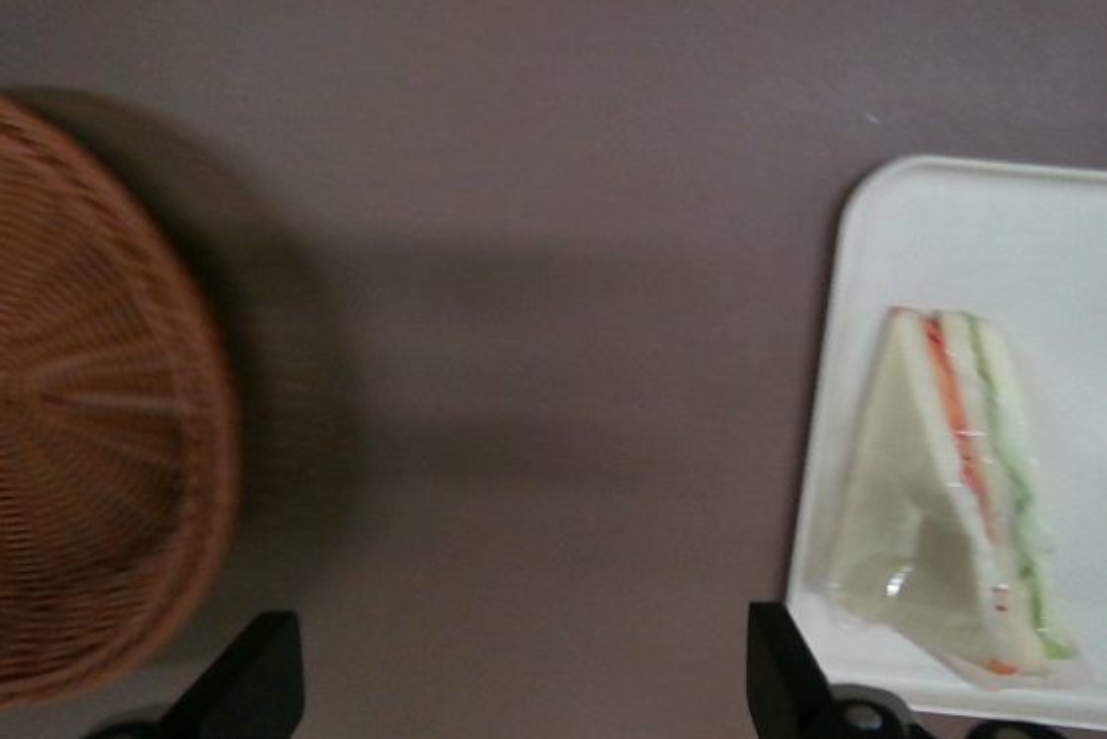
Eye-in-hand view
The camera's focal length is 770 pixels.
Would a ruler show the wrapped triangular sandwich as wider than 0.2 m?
no
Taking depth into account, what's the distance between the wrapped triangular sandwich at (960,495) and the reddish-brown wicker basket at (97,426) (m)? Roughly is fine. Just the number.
0.40
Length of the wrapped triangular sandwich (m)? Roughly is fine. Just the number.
0.15
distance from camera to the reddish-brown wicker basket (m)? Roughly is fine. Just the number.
0.37
